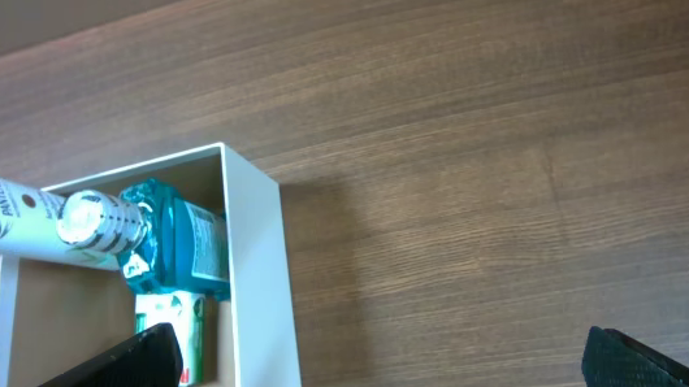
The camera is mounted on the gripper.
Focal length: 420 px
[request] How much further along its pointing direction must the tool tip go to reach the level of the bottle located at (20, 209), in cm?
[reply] 17 cm.
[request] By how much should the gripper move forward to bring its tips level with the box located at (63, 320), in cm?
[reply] 20 cm.
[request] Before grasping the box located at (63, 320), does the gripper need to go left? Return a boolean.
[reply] True
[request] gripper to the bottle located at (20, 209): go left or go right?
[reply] Left.
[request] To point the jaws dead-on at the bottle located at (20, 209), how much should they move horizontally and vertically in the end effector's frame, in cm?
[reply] Left: 25 cm; down: 5 cm.
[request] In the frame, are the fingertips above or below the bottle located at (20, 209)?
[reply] Below.
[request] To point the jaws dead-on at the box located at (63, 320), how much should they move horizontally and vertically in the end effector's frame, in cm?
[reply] Left: 28 cm; down: 17 cm.
